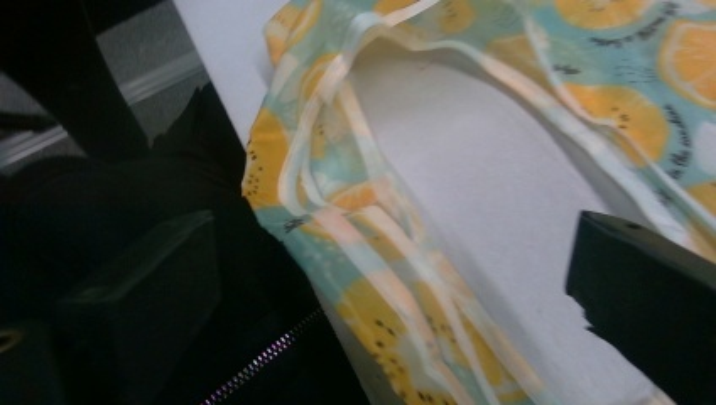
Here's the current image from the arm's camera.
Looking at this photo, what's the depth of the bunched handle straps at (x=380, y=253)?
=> Around 10.5 centimetres
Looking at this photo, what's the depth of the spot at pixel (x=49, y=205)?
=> Around 17.1 centimetres
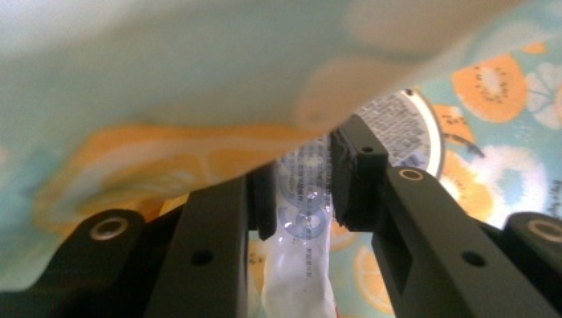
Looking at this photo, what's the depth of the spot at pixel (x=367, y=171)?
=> Around 8.0 centimetres
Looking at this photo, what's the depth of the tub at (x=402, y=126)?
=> Around 12.5 centimetres
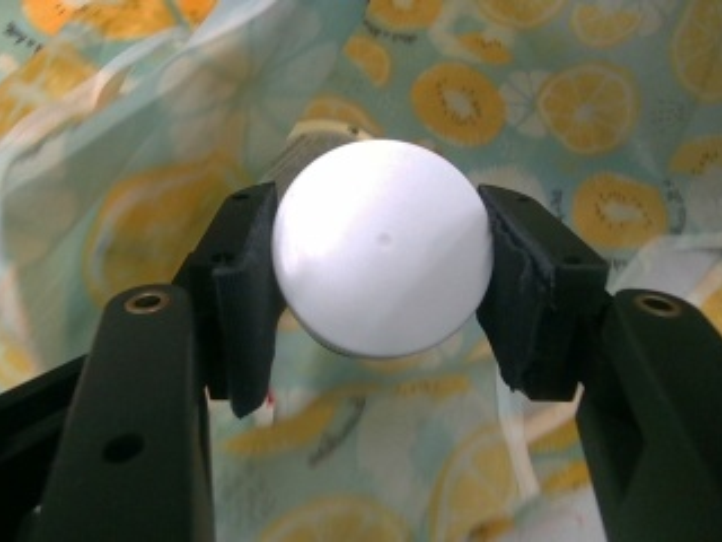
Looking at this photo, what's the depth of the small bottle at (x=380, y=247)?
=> Around 8.1 centimetres
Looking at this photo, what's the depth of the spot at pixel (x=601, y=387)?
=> Around 6.6 centimetres
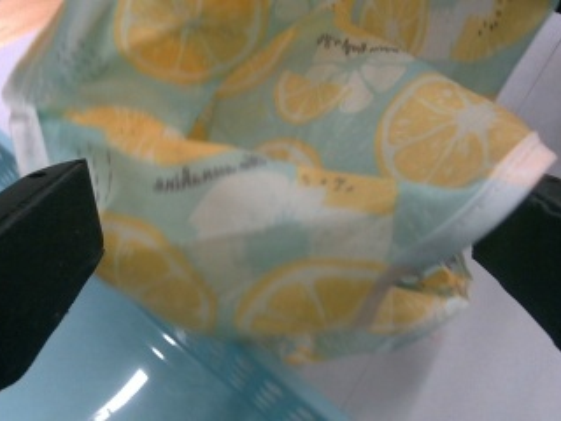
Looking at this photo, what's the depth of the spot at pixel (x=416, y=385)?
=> Around 22.3 centimetres
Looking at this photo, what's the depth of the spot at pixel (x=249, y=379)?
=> Around 16.6 centimetres
